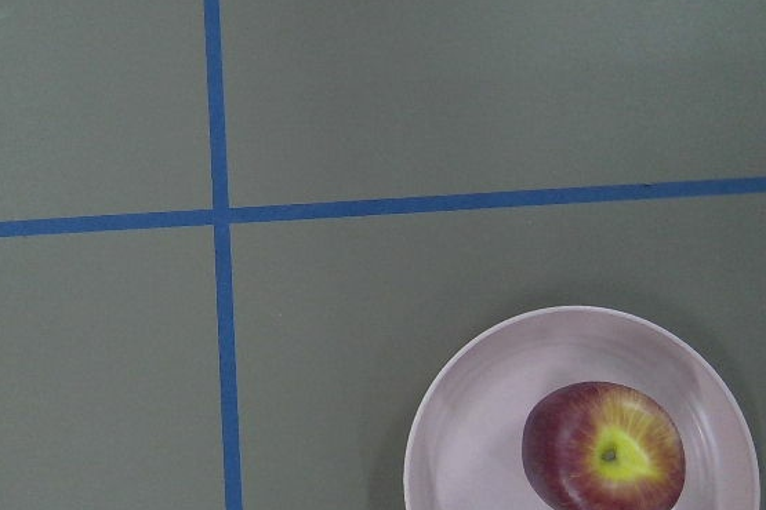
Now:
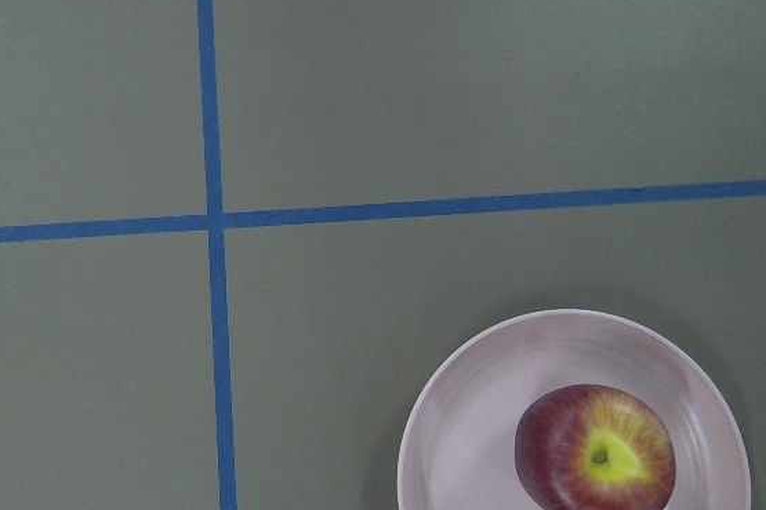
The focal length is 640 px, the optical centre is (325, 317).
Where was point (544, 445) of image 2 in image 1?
[553, 443]
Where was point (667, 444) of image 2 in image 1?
[677, 442]
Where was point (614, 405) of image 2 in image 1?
[624, 403]
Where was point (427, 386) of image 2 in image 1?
[434, 383]
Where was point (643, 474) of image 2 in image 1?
[653, 472]
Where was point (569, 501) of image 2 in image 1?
[578, 499]
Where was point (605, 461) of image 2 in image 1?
[614, 458]
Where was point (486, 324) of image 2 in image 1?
[494, 321]
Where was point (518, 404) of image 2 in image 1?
[525, 401]
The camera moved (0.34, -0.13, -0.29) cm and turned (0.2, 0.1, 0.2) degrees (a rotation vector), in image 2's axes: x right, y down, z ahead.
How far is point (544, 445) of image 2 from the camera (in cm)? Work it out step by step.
In image 1: (553, 443)
Lens distortion: small
With the camera's turn undone = (553, 443) rotated by (-0.2, -0.1, -0.2) degrees = (552, 444)
Shift in x = 552 - 544 = 8 px, too small to triangulate
Estimated depth ≈ 32.6 cm
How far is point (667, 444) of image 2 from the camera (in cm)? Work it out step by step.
In image 1: (677, 442)
Lens distortion: small
With the camera's turn undone = (677, 442) rotated by (-0.2, -0.1, -0.2) degrees = (676, 443)
Shift in x = 676 - 667 = 9 px, too small to triangulate
Estimated depth ≈ 31.9 cm
